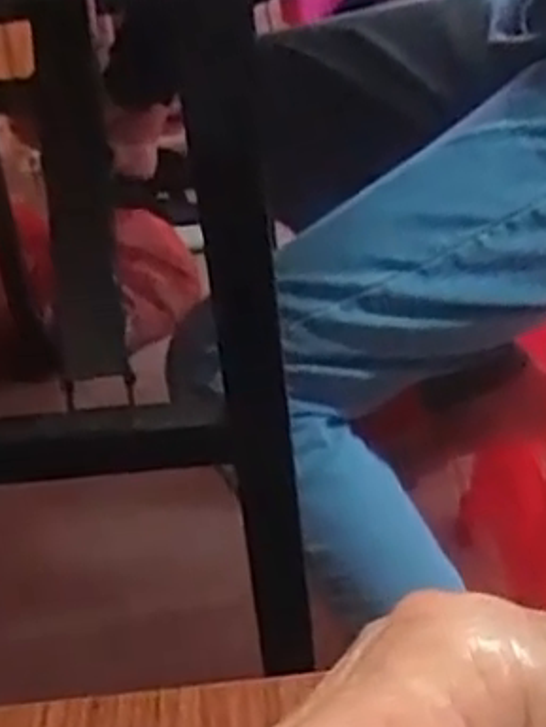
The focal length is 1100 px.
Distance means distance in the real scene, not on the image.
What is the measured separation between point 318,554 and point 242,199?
18.12 inches

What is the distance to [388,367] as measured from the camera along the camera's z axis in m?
0.746

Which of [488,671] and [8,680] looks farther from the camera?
[8,680]

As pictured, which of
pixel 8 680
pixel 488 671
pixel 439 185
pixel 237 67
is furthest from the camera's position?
pixel 8 680

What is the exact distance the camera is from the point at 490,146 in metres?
0.686

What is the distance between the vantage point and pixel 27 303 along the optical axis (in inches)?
62.90

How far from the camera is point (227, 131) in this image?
1.019 m

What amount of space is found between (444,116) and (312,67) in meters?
0.183

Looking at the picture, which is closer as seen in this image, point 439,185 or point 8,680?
point 439,185

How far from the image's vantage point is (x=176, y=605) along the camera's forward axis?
118.8cm

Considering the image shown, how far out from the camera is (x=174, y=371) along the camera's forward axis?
77.4 centimetres

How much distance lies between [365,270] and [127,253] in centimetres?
109.4

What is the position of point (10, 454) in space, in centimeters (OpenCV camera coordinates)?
(-12.7, 4.4, 54.3)

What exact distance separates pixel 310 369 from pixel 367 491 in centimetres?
10.2

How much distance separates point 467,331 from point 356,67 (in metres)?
0.320

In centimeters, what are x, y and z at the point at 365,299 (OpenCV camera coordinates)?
(6.1, -4.2, 72.2)

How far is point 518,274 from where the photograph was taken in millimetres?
686

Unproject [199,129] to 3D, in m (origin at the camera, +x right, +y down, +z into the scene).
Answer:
(-0.065, -0.210, 1.009)

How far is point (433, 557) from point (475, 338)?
17.8cm

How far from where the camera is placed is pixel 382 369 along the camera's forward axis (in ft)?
2.447

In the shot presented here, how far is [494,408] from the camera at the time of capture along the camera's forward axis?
3.427ft

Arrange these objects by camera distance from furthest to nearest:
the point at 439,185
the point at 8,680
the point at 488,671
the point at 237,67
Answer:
the point at 8,680 → the point at 237,67 → the point at 439,185 → the point at 488,671

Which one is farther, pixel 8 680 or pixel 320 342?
pixel 8 680
